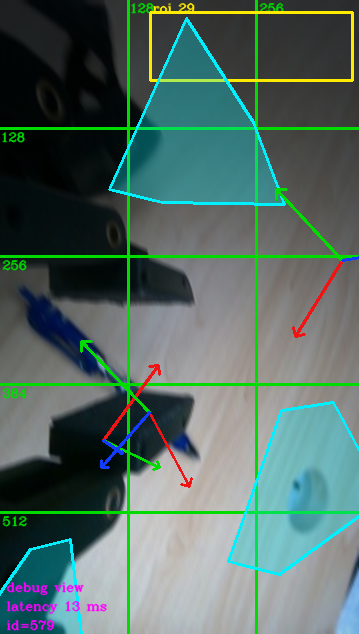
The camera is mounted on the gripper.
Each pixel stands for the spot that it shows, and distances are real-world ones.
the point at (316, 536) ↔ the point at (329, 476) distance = 5 cm
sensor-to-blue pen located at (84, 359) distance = 18 cm
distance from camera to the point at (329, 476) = 28 cm
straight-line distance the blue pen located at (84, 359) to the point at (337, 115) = 33 cm
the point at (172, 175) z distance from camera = 22 cm
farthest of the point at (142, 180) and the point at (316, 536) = the point at (316, 536)
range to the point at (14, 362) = 17 cm
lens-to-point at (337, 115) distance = 31 cm
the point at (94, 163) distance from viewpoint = 13 cm
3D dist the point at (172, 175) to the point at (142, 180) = 2 cm
